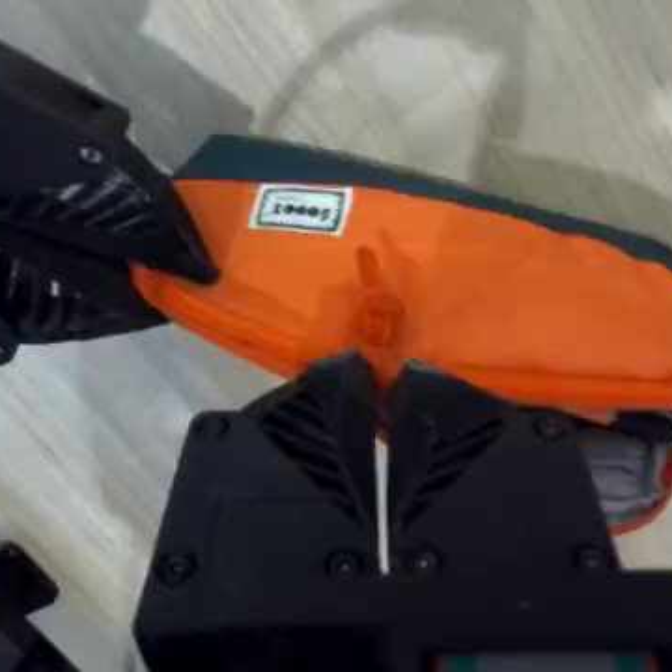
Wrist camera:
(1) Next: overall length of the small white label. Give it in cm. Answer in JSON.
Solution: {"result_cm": 3.5}
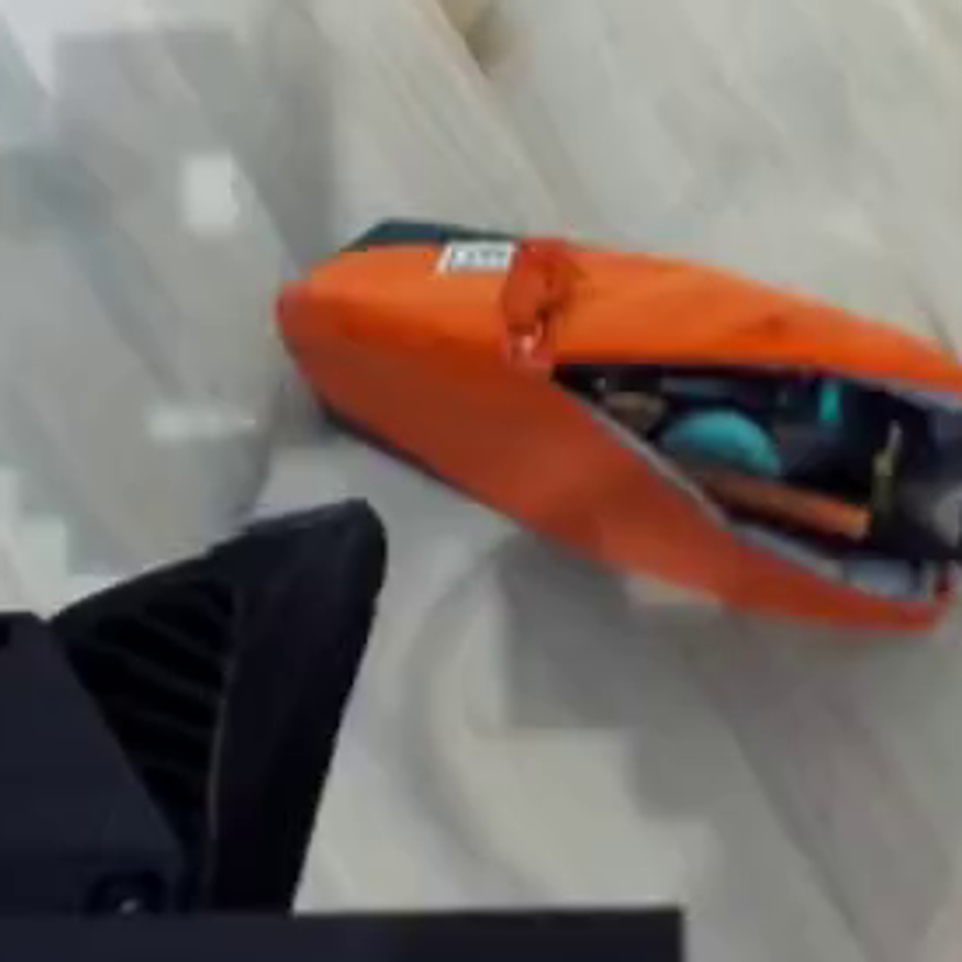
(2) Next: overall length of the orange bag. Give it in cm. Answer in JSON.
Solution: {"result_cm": 21.9}
